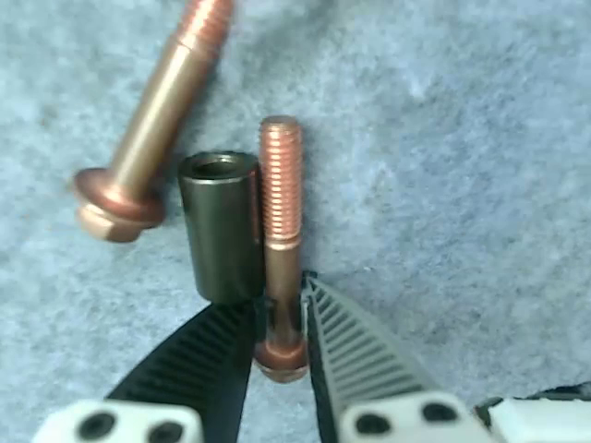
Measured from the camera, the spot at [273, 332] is 116 millimeters away.
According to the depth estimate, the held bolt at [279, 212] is 94 millimeters from the camera.
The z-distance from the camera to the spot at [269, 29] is 85 millimeters.
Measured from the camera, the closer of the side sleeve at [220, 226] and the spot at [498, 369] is the side sleeve at [220, 226].
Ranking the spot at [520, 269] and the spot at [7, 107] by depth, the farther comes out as the spot at [520, 269].
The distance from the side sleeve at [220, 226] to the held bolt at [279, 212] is 14 millimeters.
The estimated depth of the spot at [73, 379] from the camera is 141 millimeters.
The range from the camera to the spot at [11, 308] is 122 millimeters.
